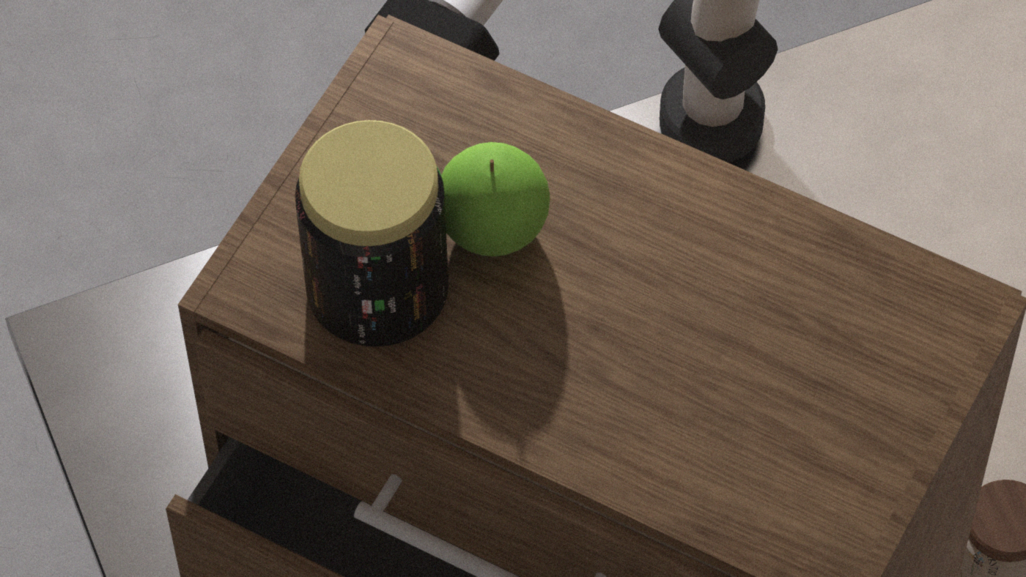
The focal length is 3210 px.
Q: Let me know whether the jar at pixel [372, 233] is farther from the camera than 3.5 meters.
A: no
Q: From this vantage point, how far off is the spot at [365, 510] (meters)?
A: 1.98
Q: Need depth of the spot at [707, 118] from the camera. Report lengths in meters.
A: 2.76
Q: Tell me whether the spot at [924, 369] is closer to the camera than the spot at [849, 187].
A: yes
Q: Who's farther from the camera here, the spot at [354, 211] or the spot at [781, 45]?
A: spot at [781, 45]
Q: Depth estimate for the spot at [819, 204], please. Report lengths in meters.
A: 2.02
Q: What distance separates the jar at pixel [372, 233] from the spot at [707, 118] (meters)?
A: 0.95
